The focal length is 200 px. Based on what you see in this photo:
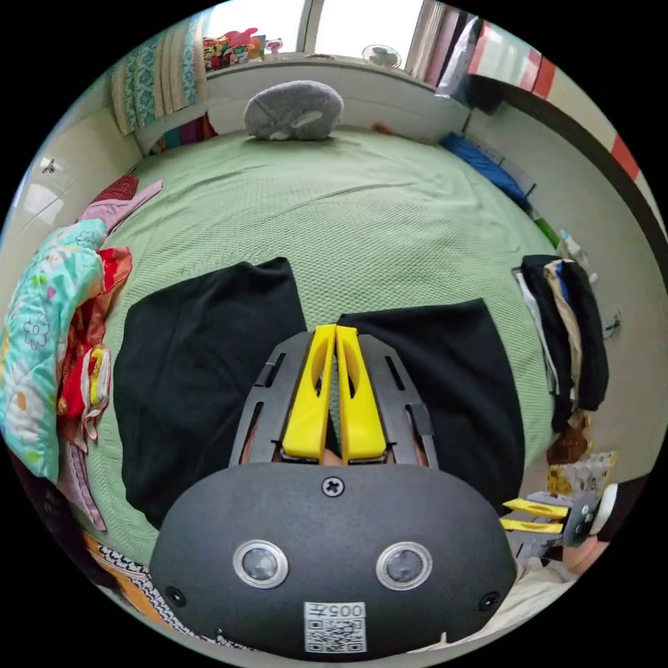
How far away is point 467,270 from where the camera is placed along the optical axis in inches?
12.99

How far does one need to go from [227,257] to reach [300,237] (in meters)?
0.12

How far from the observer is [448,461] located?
0.647ft

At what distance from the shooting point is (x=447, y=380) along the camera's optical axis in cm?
21.9

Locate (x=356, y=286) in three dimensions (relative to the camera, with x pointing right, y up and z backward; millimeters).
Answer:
(28, 76, -274)

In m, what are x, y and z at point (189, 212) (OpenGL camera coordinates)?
(-0.347, 0.297, -0.322)

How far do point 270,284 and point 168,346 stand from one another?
6.35 inches

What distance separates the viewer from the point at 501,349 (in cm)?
26.0

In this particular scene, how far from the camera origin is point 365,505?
42mm

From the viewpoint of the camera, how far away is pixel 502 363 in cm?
25.4

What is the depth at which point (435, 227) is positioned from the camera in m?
0.36

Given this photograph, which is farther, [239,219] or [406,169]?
[406,169]

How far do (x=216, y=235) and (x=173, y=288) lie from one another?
13.8 cm

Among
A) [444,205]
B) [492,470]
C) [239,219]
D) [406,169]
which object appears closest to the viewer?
[492,470]

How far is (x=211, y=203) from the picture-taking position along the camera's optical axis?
0.34 metres

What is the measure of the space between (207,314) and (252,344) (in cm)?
7.9

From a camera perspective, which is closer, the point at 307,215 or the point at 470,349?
the point at 470,349

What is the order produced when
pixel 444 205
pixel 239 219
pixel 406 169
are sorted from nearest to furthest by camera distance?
pixel 239 219
pixel 444 205
pixel 406 169

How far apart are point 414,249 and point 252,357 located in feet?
1.06

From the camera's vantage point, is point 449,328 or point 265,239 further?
point 265,239

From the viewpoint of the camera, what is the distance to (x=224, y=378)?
196 mm

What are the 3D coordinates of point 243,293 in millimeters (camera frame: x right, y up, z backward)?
(-119, 59, -230)

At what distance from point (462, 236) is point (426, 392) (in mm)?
391
